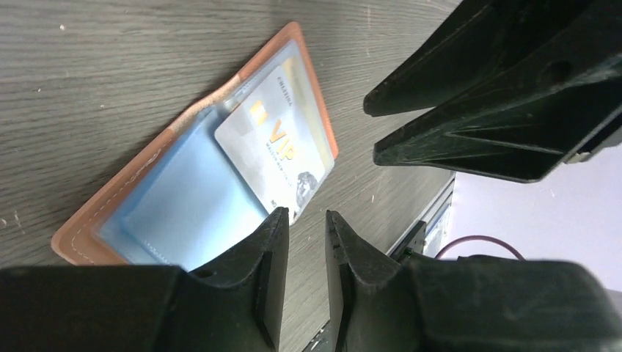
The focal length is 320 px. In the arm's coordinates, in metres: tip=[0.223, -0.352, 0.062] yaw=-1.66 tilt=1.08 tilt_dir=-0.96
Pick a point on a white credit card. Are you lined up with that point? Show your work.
White credit card: pixel (268, 142)
Where the gripper would land if lowered straight down: (251, 201)
Gap right in the image ≈ 0.011 m
Gap up in the image ≈ 0.030 m
Image right, in the arm's axes = (cos(yaw), sin(yaw)) = (cos(-1.66), sin(-1.66)) = (-0.089, -0.996)
Image up, in the arm's axes = (-sin(yaw), cos(yaw)) = (0.996, -0.089)
Move = gap right × image right + gap up × image up = 0.011 × (-0.089, -0.996) + 0.030 × (0.996, -0.089) = (0.029, -0.014) m
Target = tip + move = (0.223, -0.352) + (0.029, -0.014) = (0.252, -0.366) m
Distance to move = √(0.029² + (-0.014)²) = 0.032 m
Lined up (within 0.02 m)? 0.032 ≥ 0.02, so no
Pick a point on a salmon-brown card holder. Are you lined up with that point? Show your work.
Salmon-brown card holder: pixel (81, 245)
Where the gripper would land if lowered straight down: (251, 201)
Gap right in the image ≈ -0.077 m
Gap up in the image ≈ 0.005 m, after correcting for the viewing angle (in raw pixels, the point is below the landing spot)
Image right, in the arm's axes = (cos(yaw), sin(yaw)) = (cos(-1.66), sin(-1.66)) = (-0.089, -0.996)
Image up, in the arm's axes = (-sin(yaw), cos(yaw)) = (0.996, -0.089)
Move = gap right × image right + gap up × image up = -0.077 × (-0.089, -0.996) + 0.005 × (0.996, -0.089) = (0.012, 0.076) m
Target = tip + move = (0.223, -0.352) + (0.012, 0.076) = (0.235, -0.276) m
Distance to move = √(0.012² + 0.076²) = 0.077 m
Lined up (within 0.02 m)? 0.077 ≥ 0.02, so no
